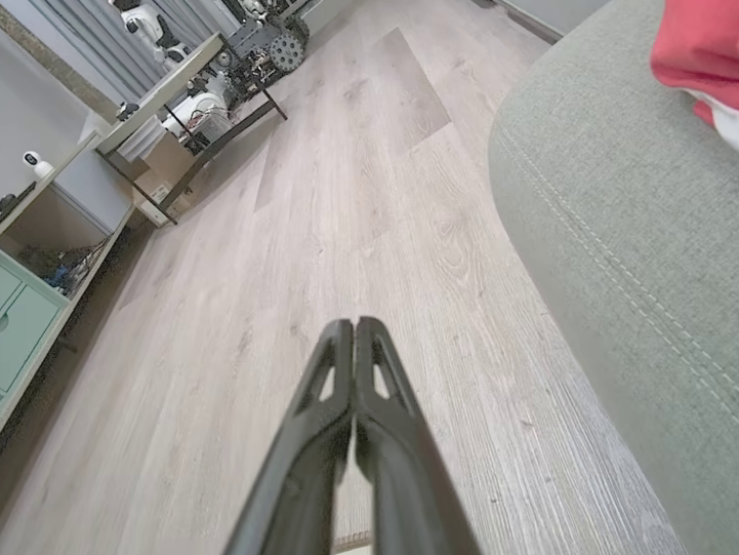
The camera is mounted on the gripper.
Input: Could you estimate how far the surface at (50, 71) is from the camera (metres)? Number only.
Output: 2.52
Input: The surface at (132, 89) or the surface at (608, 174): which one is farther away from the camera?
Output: surface at (132, 89)
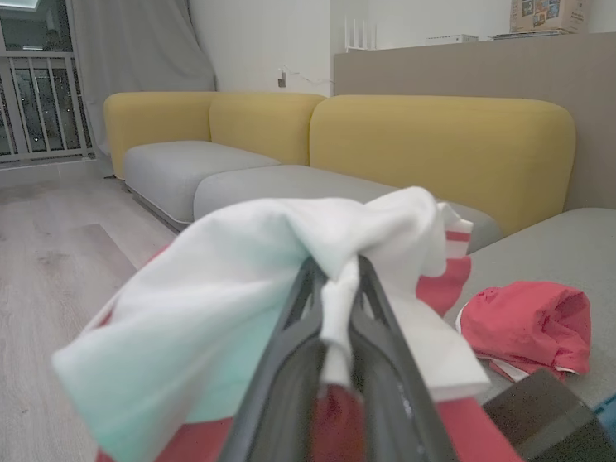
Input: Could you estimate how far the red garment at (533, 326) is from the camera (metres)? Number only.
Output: 0.47
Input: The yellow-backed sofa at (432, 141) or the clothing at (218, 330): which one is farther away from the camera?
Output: yellow-backed sofa
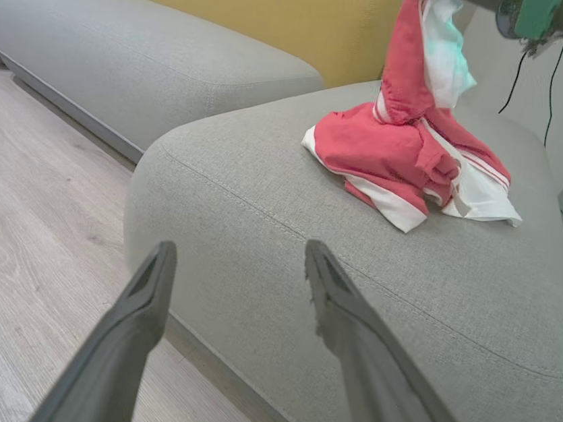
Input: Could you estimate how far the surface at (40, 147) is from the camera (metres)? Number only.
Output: 0.89
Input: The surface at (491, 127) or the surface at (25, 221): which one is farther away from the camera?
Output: surface at (491, 127)
